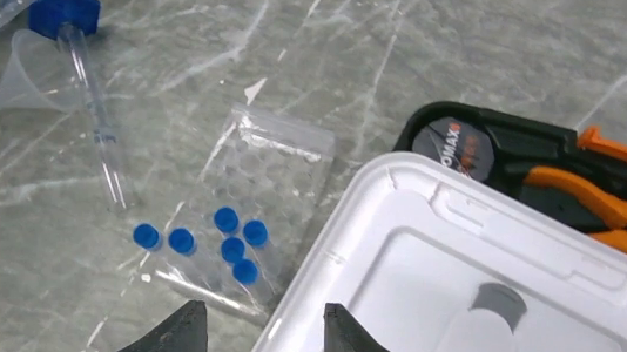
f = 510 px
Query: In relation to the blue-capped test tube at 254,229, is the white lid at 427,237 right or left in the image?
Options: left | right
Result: right
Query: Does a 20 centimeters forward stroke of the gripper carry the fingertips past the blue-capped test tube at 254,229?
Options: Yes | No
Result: Yes
